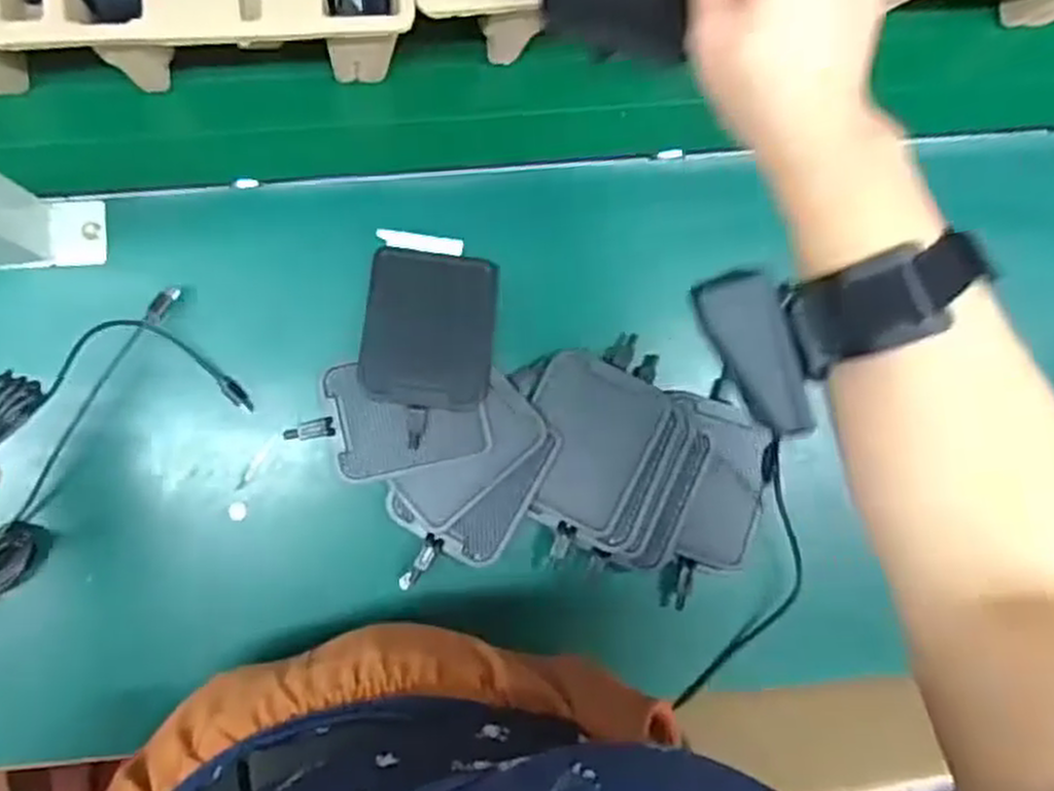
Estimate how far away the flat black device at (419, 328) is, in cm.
52.4
